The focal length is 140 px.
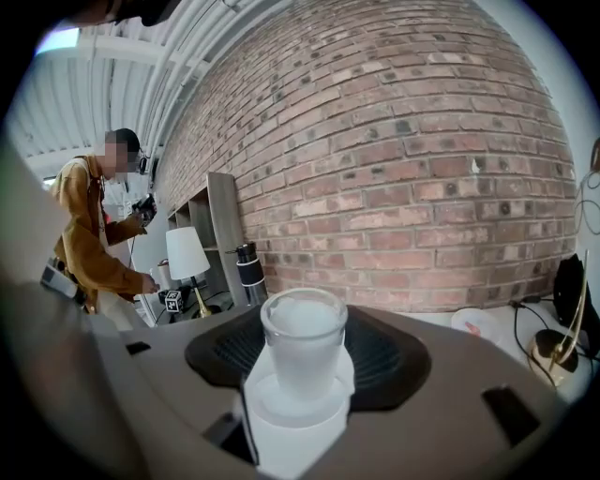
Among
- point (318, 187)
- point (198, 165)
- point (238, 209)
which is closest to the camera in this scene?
point (318, 187)

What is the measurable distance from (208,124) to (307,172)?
2.883 ft

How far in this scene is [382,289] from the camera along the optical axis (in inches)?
14.80

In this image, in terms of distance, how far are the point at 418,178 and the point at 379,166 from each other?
0.342 feet

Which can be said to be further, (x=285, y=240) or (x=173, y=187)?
(x=173, y=187)

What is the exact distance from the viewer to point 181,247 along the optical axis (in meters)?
0.406

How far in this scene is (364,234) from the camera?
37.8 centimetres

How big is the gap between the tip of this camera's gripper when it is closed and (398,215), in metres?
0.351

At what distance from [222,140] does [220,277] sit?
0.781m

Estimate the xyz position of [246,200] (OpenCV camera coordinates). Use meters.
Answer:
(-0.251, -0.172, 0.597)

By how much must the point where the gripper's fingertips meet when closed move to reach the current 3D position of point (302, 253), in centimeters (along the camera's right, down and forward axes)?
(0.7, 0.0, 39.1)

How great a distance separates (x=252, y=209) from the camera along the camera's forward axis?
1.920ft

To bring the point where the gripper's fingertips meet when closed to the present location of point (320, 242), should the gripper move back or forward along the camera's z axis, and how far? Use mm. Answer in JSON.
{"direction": "forward", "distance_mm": 348}

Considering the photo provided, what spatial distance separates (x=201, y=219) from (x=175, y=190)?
1.046 meters

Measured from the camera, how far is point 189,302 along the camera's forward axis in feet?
1.973

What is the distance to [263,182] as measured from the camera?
52.3 cm

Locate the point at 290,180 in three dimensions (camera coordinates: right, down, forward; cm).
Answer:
(-4.2, -19.9, 46.2)

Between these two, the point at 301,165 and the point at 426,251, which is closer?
the point at 426,251

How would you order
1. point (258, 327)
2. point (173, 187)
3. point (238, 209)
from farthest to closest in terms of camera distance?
point (173, 187) > point (238, 209) > point (258, 327)

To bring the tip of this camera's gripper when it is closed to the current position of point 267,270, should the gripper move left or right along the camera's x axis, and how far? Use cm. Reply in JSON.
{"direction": "left", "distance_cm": 14.8}

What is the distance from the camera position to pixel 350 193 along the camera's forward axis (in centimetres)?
37.4

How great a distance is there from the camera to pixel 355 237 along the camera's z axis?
1.286ft

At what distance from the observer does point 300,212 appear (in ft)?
1.537

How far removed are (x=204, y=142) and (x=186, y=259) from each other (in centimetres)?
81.5

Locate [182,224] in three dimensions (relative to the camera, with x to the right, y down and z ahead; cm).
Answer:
(-83.4, -9.8, 81.1)

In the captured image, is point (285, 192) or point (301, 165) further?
point (285, 192)

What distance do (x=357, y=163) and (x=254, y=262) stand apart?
466 mm
